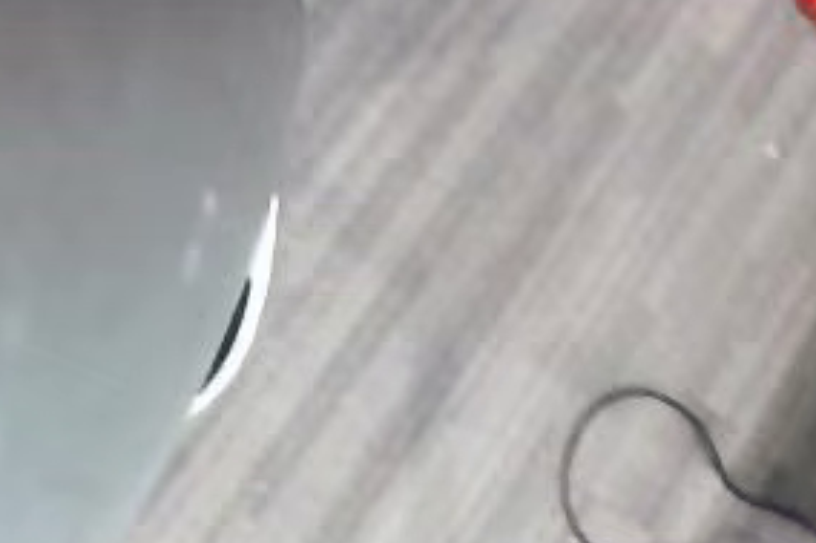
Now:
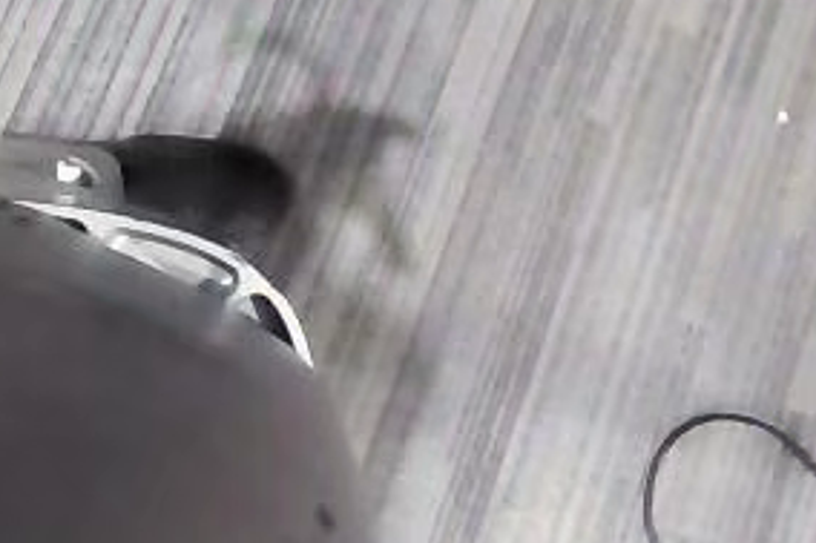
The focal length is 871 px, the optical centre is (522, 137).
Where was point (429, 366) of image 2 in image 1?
[422, 276]
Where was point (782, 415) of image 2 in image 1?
[701, 407]
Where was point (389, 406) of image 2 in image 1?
[377, 302]
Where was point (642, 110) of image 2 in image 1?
[658, 108]
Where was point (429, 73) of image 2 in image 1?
[491, 19]
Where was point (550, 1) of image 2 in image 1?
out of view
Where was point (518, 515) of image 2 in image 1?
[458, 432]
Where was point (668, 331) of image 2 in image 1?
[627, 307]
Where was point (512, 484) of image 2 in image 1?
[461, 403]
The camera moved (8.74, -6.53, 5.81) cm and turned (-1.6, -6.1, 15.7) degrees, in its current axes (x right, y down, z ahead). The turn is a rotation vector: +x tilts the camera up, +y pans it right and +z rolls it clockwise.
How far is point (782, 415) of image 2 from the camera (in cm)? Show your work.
Match in image 1: (701, 407)
Lens distortion: small
Without the rotation = (701, 407) rotated by (1.6, 6.1, -15.7) degrees = (863, 317)
Disparity in y = 317 - 415 = -98 px
Pixels from centre = 317 - 137 = 180 px
Depth = (focal length · move down - pixels from centre · move ahead) / disparity = (871 · (-6.53) - 180 · 5.81) / (-98) = (-5687.63 - 1045.8) / (-98) = -6733.43 / (-98) = 68.7 cm
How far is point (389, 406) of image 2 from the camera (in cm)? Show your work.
Match in image 1: (377, 302)
Lens distortion: small
Without the rotation = (377, 302) rotated by (1.6, 6.1, -15.7) degrees = (516, 296)
Disparity in x = 516 - 389 = 127 px
Pixels from centre = 516 - 522 = -6 px
Depth = (focal length · move right - pixels from centre · move ahead) / disparity = (871 · 8.74 - (-6) · 5.81) / 127 = (7612.54 - (-34.86)) / 127 = 7647.4 / 127 = 60.2 cm
